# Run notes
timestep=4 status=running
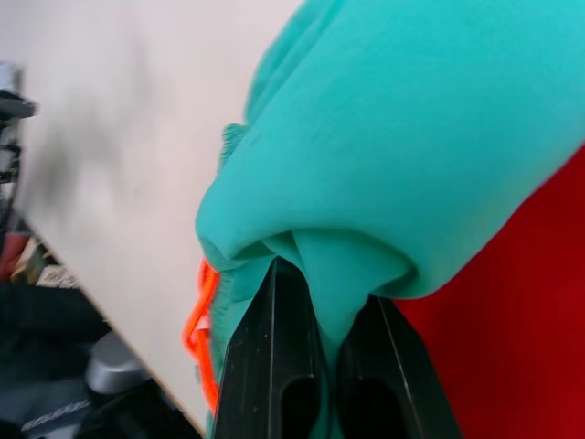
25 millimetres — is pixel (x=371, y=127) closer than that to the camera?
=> no
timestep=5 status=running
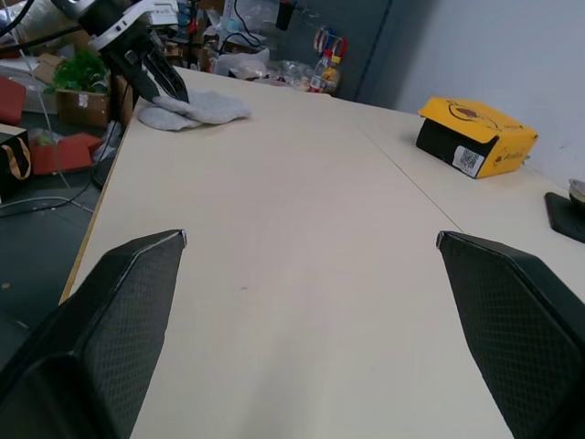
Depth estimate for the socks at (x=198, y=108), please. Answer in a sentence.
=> The distance between the lens and the socks at (x=198, y=108) is 487 millimetres.
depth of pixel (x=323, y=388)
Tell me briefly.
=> The camera is separated from pixel (x=323, y=388) by 202 millimetres.
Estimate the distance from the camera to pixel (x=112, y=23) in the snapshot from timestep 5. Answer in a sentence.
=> The camera depth at pixel (x=112, y=23) in the snapshot from timestep 5 is 406 millimetres.
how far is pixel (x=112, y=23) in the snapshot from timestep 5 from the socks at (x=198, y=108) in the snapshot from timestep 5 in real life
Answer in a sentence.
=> The vector from the socks at (x=198, y=108) in the snapshot from timestep 5 to pixel (x=112, y=23) in the snapshot from timestep 5 has a length of 134 millimetres.
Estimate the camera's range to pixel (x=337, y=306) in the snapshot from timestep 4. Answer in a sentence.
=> The camera sees pixel (x=337, y=306) in the snapshot from timestep 4 at a depth of 62 millimetres.
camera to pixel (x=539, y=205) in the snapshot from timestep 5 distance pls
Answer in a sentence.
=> The z-distance from the camera to pixel (x=539, y=205) in the snapshot from timestep 5 is 555 millimetres.
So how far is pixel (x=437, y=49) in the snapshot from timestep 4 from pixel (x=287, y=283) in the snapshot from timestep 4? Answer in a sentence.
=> From pixel (x=437, y=49) in the snapshot from timestep 4 to pixel (x=287, y=283) in the snapshot from timestep 4 it is 49 millimetres.
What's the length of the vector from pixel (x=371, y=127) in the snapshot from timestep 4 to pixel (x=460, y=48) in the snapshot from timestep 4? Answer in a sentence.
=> Between pixel (x=371, y=127) in the snapshot from timestep 4 and pixel (x=460, y=48) in the snapshot from timestep 4, the distance is 21 millimetres.
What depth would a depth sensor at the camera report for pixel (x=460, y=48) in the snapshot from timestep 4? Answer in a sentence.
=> The depth of pixel (x=460, y=48) in the snapshot from timestep 4 is 61 millimetres.
